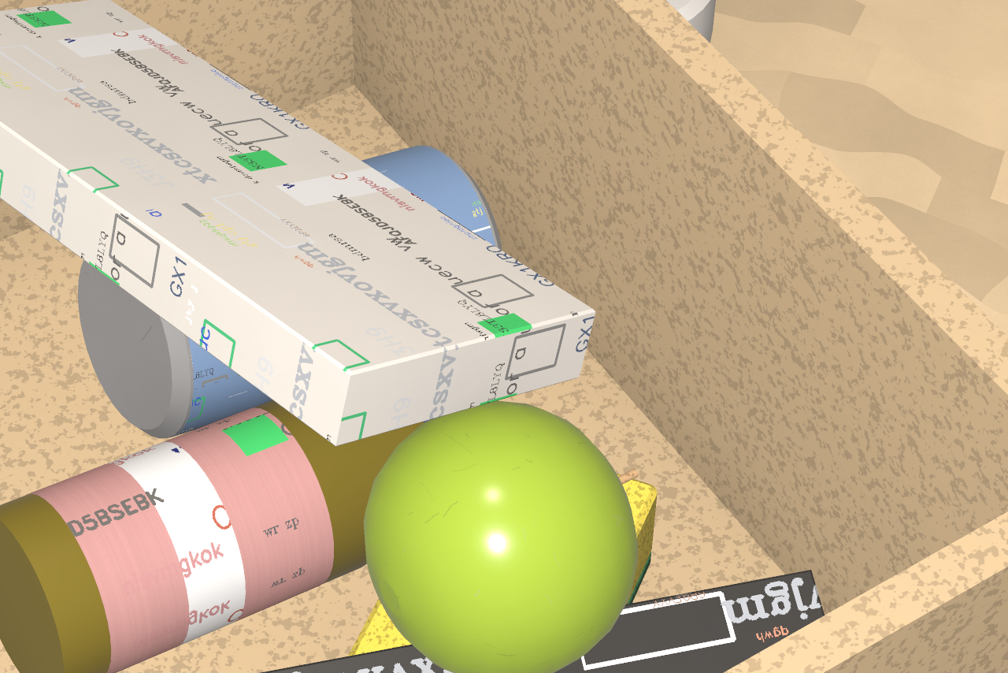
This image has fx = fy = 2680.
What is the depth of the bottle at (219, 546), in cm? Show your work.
Physical size ≈ 5.7 cm
Edges: (177, 437), (246, 616)
Apparent size = √((246 - 177)² + (616 - 437)²) = 192 px
Depth = focal length · physical size / apparent size = 2680 · 5.7 / 192 = 79.6 cm
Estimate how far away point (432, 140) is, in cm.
98.1
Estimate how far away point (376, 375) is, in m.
0.693
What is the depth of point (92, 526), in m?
0.763
